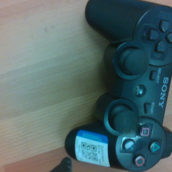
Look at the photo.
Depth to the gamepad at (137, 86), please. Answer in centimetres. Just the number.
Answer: 15.9
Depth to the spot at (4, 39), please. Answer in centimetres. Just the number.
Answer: 18.6
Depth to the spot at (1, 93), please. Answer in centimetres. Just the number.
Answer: 19.2
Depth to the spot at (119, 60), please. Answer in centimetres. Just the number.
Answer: 14.4
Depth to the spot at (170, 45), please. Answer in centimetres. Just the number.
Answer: 15.3
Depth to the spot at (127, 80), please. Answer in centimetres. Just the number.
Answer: 15.2
